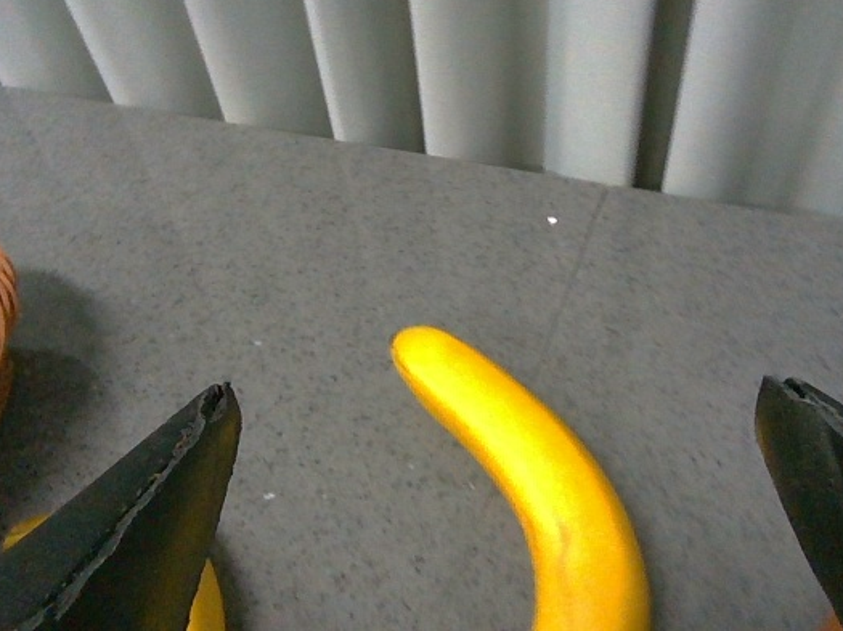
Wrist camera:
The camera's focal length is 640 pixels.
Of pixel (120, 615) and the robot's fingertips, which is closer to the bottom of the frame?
Pixel (120, 615) is closer to the bottom edge than the robot's fingertips.
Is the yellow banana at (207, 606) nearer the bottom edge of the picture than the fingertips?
Yes.
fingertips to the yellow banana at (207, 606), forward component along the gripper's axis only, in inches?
Moving straight along its axis, the tool tip reaches the level of the yellow banana at (207, 606) after 2.6 inches.
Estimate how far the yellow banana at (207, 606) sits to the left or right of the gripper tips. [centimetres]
Measured left/right from the fingertips, the yellow banana at (207, 606) sits 9.1 centimetres to the left.
